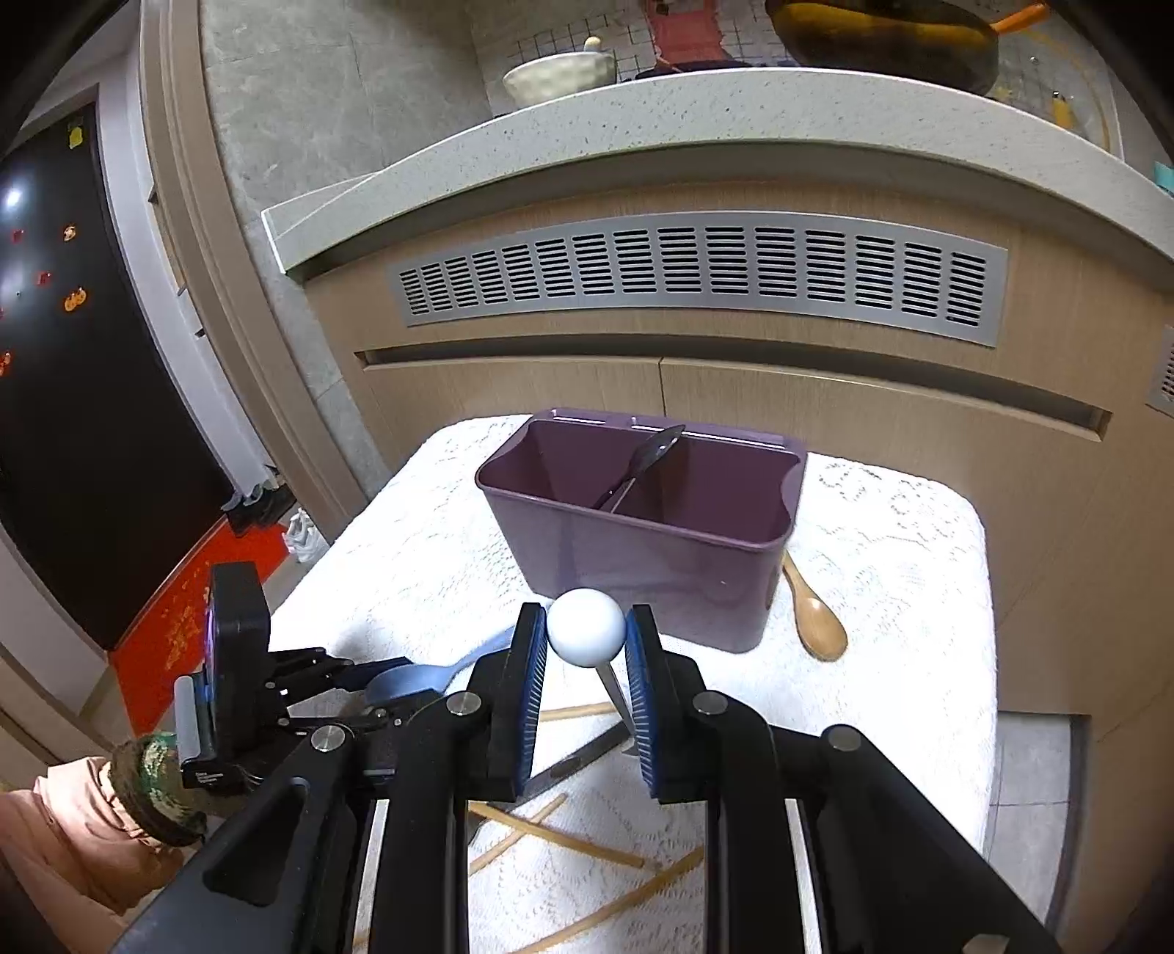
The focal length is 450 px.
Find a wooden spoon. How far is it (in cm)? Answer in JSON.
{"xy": [821, 630], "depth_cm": 24.9}
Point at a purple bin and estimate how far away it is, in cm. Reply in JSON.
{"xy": [695, 541], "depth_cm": 21.3}
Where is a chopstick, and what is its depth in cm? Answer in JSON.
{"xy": [674, 872], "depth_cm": 17.1}
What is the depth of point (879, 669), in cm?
22.5
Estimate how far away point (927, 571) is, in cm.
26.3
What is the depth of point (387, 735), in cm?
7.4
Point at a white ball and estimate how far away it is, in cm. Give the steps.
Pixel: (585, 621)
Edges: (586, 588), (586, 667)
Size in the image = 667 − 588 = 79 px
Real size ≈ 2.1 cm
Distance = focal length × real size ÷ size in the image = 450 × 2.1 ÷ 79 = 12.0 cm
